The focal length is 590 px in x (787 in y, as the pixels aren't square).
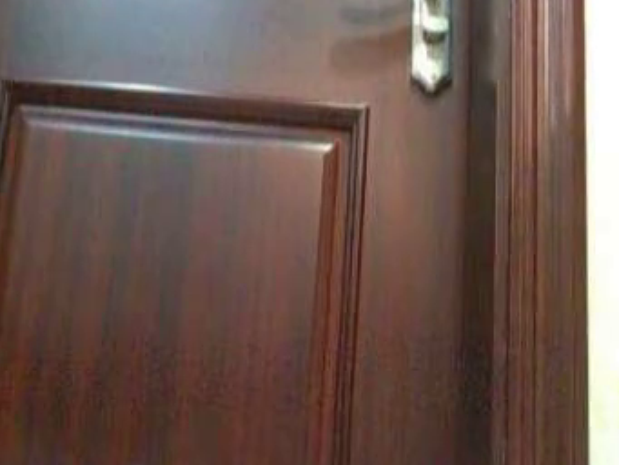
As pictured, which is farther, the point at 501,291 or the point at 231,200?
the point at 231,200

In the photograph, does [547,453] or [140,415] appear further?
[140,415]

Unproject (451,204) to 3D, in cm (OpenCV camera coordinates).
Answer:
(15.2, -2.2, 66.0)

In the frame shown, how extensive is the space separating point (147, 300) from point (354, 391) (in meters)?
0.235

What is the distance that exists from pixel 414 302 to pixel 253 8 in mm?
318

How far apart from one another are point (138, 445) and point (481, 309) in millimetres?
363

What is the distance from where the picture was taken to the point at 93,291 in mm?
630

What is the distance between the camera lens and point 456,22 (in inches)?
27.65

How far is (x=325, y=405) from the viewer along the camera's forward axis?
613 mm

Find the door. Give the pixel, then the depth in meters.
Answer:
(191, 300), 0.632 meters

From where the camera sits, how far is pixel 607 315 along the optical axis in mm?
544

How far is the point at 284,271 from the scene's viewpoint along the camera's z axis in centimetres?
64.2

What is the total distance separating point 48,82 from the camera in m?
0.678

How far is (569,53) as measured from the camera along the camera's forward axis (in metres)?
0.578

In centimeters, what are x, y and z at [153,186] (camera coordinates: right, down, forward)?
(-17.8, -3.9, 65.8)

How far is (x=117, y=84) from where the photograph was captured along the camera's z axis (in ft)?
2.230

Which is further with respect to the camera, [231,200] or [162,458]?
[231,200]

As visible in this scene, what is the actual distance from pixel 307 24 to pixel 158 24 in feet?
0.576
